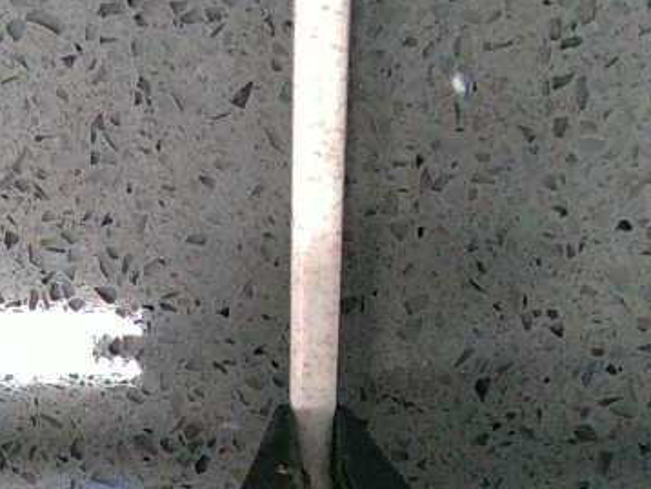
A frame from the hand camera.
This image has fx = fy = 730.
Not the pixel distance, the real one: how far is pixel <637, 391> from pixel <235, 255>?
Approximately 5.9 centimeters.
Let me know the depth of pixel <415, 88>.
Approximately 9.4 centimeters.
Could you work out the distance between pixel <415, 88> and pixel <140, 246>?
Approximately 4.1 centimeters.
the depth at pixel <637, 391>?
Approximately 10.5 centimeters.
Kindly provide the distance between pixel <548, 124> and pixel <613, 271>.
Approximately 2.2 centimeters.
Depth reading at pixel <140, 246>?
Approximately 9.5 centimeters.
